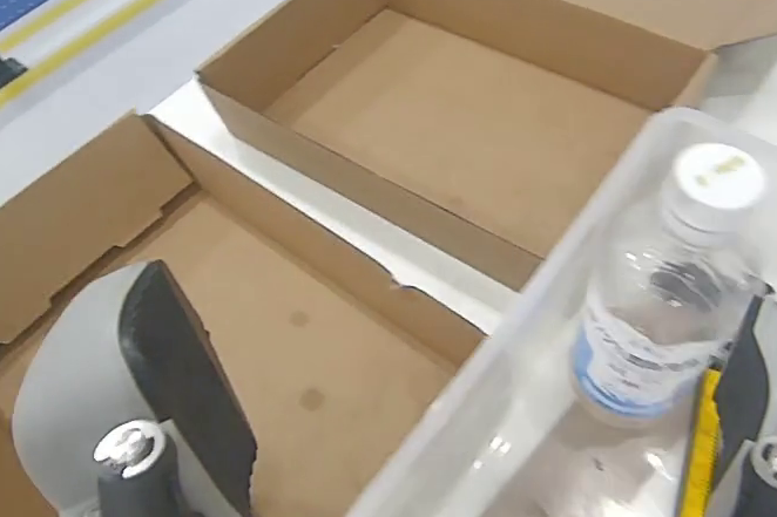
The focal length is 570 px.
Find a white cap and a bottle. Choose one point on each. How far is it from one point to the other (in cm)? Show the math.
White cap: at (716, 182), depth ≈ 18.2 cm
Bottle: at (675, 285), depth ≈ 20.9 cm
Offset across the image ≈ 3.4 cm
Depth offset = 20.9 − 18.2 = 2.7 cm
Total distance = √(offset across the image² + depth offset²) = √(3.4² + 2.7²) = 4.3 cm
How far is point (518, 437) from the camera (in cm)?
32.6
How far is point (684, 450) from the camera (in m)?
0.316
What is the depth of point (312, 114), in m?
0.474
